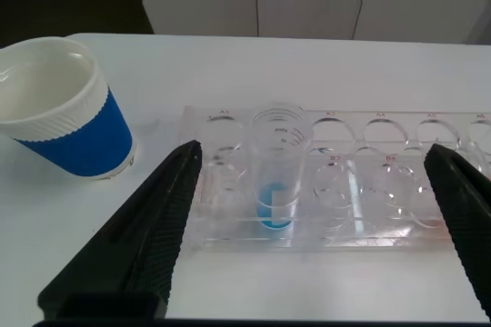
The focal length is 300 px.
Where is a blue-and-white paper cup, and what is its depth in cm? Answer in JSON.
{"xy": [64, 109], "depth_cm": 17.6}
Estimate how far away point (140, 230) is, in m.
0.08
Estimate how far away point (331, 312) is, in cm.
20.5
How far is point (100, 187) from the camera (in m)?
0.25
